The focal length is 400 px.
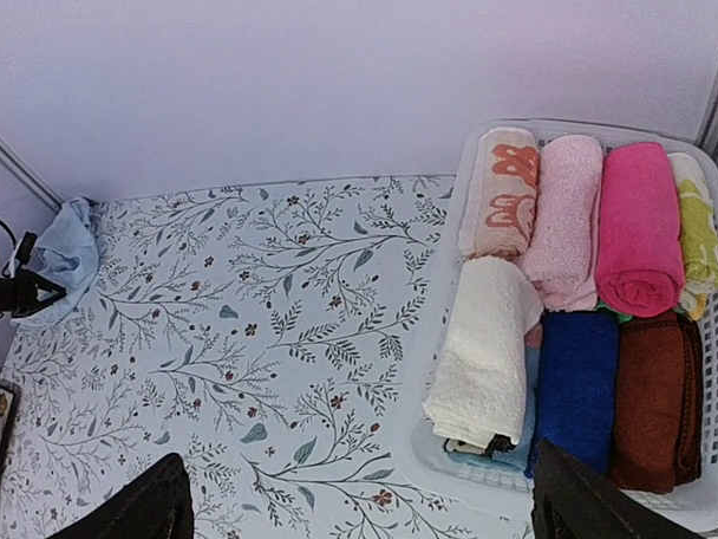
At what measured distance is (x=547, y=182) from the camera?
0.32 metres

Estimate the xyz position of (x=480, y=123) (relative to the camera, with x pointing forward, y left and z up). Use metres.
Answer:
(0.415, -0.135, 0.162)

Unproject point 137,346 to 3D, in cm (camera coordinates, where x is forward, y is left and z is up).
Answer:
(49.9, 31.0, -10.8)

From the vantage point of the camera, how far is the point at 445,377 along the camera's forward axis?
265 mm

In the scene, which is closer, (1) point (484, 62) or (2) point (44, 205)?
(1) point (484, 62)

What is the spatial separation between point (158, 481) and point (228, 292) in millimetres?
439

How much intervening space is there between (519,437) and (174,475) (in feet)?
0.75

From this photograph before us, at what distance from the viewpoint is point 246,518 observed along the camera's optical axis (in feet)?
1.12

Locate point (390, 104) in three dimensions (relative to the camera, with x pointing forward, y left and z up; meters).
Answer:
(0.422, -0.035, 0.183)

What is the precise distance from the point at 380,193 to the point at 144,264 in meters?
0.39

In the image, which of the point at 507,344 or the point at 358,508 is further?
the point at 358,508

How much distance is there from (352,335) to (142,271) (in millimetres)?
379

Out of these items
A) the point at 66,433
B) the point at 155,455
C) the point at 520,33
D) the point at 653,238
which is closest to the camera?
the point at 653,238

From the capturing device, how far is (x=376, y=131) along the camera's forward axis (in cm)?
46.3

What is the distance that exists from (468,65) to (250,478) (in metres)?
0.47

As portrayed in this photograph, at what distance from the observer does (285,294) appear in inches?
18.56

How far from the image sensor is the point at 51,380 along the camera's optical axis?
521 mm

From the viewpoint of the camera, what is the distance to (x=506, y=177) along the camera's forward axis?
1.065ft

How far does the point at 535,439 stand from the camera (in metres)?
0.26

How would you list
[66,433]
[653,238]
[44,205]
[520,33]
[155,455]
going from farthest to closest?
[44,205] → [66,433] → [155,455] → [520,33] → [653,238]

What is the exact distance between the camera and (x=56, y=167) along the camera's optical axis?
0.66 m

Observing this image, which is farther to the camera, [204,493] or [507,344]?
[204,493]

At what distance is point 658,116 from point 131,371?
718 millimetres
